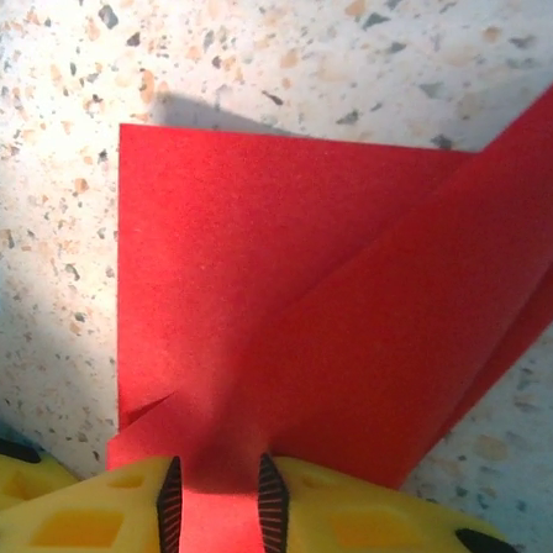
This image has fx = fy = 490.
Q: move needed by the fingertips to reach the sheet @ column 312, row 272, gripper frame
Measure in cm. Roughly is fine. Format: JSON Positive means left and up and forward.
A: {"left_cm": -1, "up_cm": 4, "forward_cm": 0}
